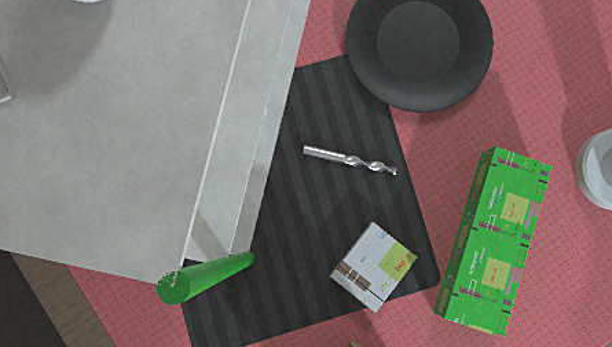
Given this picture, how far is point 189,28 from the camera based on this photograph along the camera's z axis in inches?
16.22

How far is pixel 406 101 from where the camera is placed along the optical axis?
38.10 inches

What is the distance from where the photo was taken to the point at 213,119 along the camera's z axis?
408 mm

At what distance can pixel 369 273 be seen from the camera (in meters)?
0.94

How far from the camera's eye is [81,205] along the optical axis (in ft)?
1.32

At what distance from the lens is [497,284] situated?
0.89 m

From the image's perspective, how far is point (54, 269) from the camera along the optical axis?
1850mm

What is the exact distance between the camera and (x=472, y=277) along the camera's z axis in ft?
2.93
